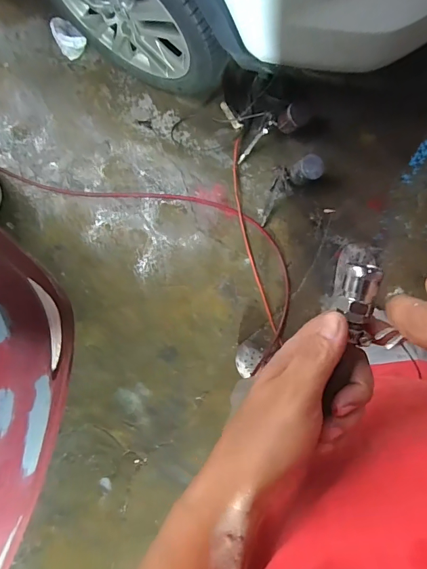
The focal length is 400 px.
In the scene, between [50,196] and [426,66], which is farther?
[50,196]

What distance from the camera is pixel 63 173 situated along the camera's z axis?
152.9cm

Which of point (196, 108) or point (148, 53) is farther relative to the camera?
point (196, 108)

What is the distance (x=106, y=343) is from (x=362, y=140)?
1.190 metres

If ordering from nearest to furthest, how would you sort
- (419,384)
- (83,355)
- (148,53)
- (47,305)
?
(419,384) → (47,305) → (148,53) → (83,355)

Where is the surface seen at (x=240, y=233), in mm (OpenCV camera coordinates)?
(99, -184, 1426)

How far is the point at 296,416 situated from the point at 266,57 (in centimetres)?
100.0

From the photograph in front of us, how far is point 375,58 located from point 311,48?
0.504 ft

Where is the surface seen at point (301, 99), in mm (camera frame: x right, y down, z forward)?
(310, -654, 1399)

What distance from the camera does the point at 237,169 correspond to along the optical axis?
143.7 centimetres

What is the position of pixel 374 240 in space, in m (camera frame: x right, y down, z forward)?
(0.564, -0.153, 1.389)

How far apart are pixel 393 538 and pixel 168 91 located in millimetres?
1549

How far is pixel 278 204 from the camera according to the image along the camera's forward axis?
141.2cm

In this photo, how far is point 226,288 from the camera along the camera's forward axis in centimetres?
141.8

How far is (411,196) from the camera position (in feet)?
4.486

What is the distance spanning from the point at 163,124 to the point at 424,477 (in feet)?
4.839

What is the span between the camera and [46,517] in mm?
1425

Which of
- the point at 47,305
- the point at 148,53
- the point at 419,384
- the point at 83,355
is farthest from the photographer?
the point at 83,355

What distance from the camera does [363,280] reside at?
240 millimetres

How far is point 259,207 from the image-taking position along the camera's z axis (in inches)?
56.13

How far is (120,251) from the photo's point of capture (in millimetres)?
1487

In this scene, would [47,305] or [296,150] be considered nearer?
[47,305]

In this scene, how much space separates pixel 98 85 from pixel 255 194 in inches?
29.45
